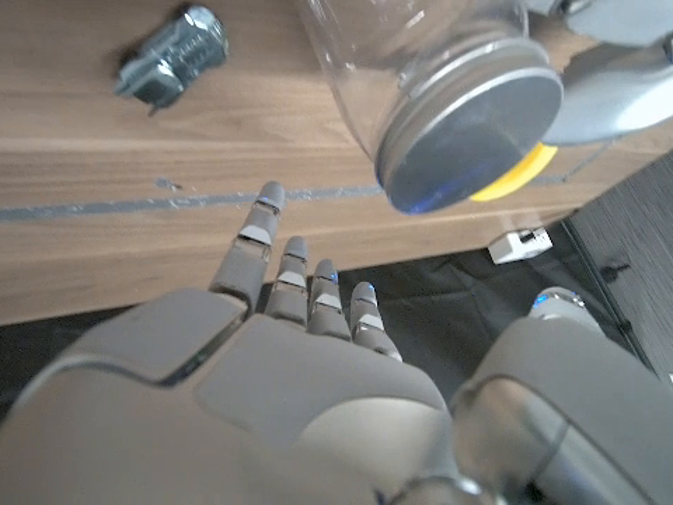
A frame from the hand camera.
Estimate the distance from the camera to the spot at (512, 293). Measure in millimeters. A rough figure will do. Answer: Roughly 736 mm
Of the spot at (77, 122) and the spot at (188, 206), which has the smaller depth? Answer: The spot at (77, 122)
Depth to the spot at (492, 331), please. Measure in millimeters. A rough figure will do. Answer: Roughly 680 mm
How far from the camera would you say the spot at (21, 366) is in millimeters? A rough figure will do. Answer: Roughly 459 mm
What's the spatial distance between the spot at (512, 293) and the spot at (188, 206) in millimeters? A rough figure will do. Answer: Roughly 725 mm
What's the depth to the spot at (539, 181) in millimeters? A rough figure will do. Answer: Roughly 503 mm
